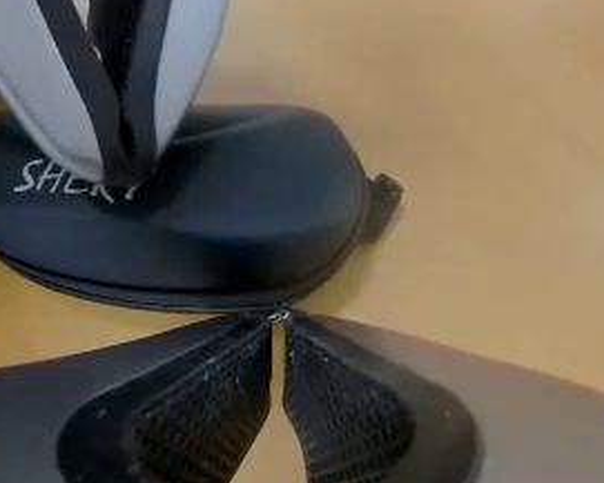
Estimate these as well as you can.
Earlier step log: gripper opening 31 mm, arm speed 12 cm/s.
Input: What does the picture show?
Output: A dark zipped case with pale lettering lies on a tan surface, with a gripper's black ridged fingers below it and a grey and black object at the upper left.
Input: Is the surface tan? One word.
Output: Yes
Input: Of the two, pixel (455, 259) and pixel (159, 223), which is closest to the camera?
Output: pixel (159, 223)
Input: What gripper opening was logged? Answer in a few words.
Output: 31 mm
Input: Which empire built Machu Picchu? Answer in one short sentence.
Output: The Inca Empire built Machu Picchu.
